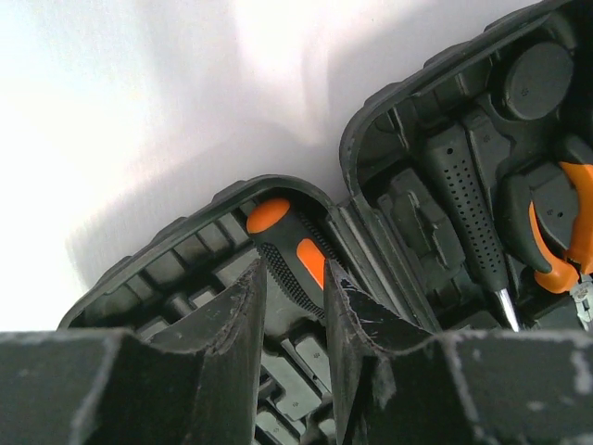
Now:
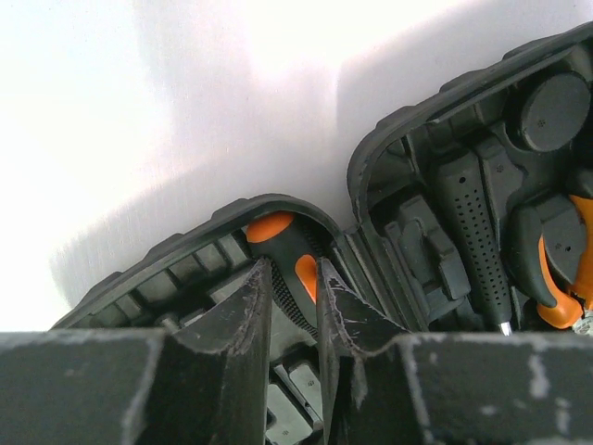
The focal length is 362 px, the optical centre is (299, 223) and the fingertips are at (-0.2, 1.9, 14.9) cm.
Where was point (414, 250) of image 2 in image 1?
[407, 222]
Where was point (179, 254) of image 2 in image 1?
[182, 234]
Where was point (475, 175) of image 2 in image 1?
[463, 146]
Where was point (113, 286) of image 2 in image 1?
[123, 267]
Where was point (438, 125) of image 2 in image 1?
[422, 99]
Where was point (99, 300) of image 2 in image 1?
[111, 281]
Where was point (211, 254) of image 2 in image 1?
[215, 235]
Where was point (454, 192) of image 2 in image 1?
[443, 163]
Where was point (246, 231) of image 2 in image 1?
[247, 216]
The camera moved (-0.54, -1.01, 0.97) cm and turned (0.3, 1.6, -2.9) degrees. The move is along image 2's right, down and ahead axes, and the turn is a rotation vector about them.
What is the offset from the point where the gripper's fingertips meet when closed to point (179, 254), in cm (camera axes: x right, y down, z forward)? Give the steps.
Match in image 1: (182, 234)
Lens distortion: small
Without the rotation = (182, 234) rotated by (-0.3, -1.6, 2.9) degrees = (170, 230)
Shift in y = 230 − 254 = -24 px
Pixels from centre = 230 − 223 = 7 px
Depth = (focal length × move down − pixels from centre × move ahead) ÷ shift = (362 × (-1.01) − 7 × 0.97) ÷ (-24) = (-365.62 − 6.79) ÷ (-24) = -372.41 ÷ (-24) = 15.5 cm
Right of the camera = (x − centre x) × depth ÷ focal length = (179 − 299) × 15.5 ÷ 362 = -5.1 cm
Down from the camera = (y − centre y) × depth ÷ focal length = (254 − 223) × 15.5 ÷ 362 = 1.3 cm
From the fingertips = (right, down, depth) − fingertips = (-5.1, 1.3, 15.5) − (-0.2, 1.9, 14.9) = (-4.9, -0.6, 0.6) cm
Between the fingers? maybe
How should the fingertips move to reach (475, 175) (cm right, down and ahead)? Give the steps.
Match in image 1: (463, 146)
Lens distortion: small
Without the rotation = (463, 146) rotated by (-0.3, -1.6, 2.9) degrees = (454, 157)
Shift in x = 454 − 475 = -21 px
Pixels from centre = 454 − 299 = 155 px
Depth = (focal length × move right − pixels from centre × move ahead) ÷ shift = (362 × (-0.54) − 155 × 0.97) ÷ (-21) = (-195.48 − 150.35) ÷ (-21) = -345.83 ÷ (-21) = 16.5 cm
Right of the camera = (x − centre x) × depth ÷ focal length = (475 − 299) × 16.5 ÷ 362 = 8.0 cm
Down from the camera = (y − centre y) × depth ÷ focal length = (175 − 223) × 16.5 ÷ 362 = -2.2 cm
From the fingertips = (right, down, depth) − fingertips = (8.0, -2.2, 16.5) − (-0.2, 1.9, 14.9) = (8.2, -4.1, 1.6) cm
Between the fingers? no
